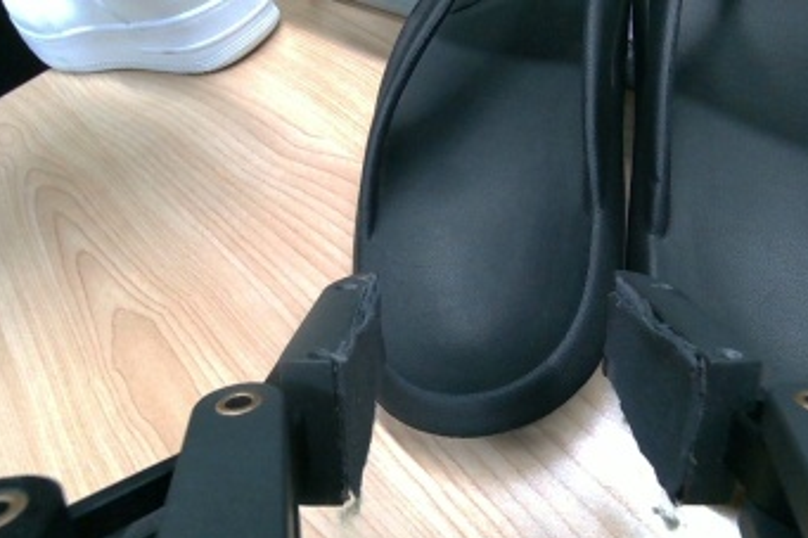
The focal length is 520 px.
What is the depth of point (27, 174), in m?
0.327
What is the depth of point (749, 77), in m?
0.179
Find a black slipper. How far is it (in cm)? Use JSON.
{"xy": [491, 209], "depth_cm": 17.6}
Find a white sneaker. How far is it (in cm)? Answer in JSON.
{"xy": [176, 36], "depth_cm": 32.9}
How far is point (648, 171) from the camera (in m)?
0.159
